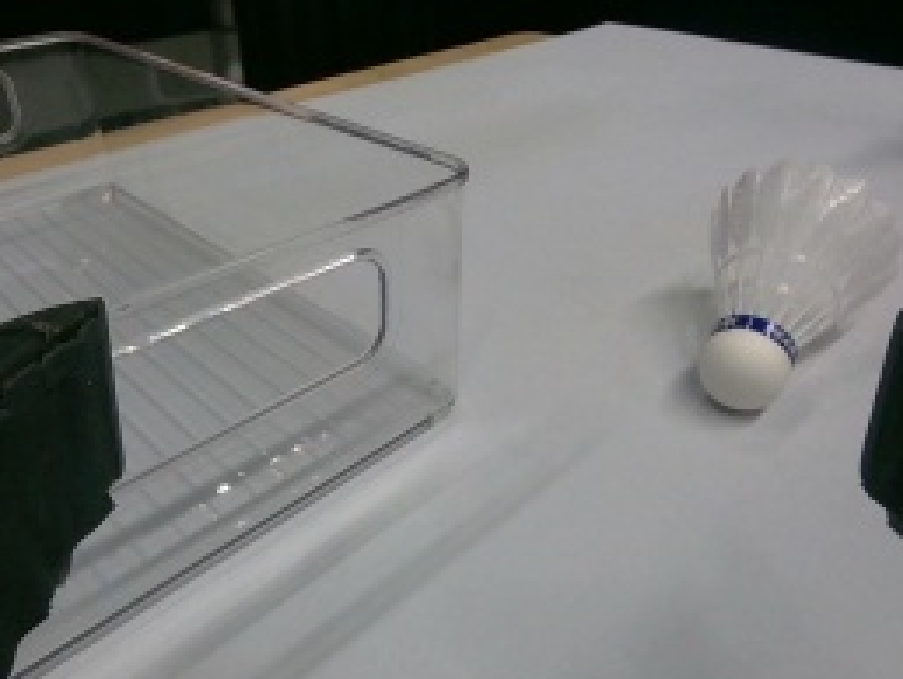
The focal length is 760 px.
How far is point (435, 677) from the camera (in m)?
0.159
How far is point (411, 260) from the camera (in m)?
0.189
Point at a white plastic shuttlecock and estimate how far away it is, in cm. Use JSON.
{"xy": [803, 239], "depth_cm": 23.9}
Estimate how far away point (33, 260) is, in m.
0.319
